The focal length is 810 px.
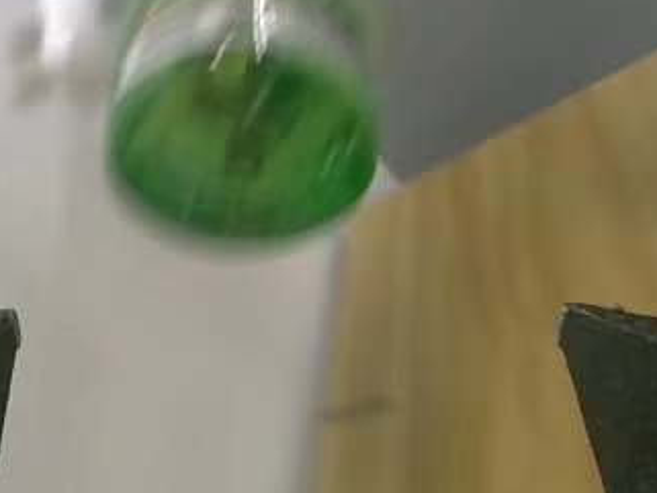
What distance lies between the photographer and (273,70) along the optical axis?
0.118 metres

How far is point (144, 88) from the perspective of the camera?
0.115 meters

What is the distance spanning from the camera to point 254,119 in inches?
4.79

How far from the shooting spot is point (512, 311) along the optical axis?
45.2 cm

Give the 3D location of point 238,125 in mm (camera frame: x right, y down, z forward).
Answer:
(-14, -18, 122)

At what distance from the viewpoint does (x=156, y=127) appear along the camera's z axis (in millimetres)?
119

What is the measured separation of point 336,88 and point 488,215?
43.9 cm

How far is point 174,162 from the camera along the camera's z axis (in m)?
0.122

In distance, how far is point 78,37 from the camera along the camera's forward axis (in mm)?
144

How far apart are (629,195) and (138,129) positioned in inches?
15.32

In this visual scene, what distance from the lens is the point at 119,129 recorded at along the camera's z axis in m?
0.117

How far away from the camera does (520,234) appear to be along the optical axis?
0.501m

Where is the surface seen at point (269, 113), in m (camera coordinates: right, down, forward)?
(-0.009, -0.020, 0.122)

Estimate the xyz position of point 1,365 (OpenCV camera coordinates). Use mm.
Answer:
(-39, 14, 92)
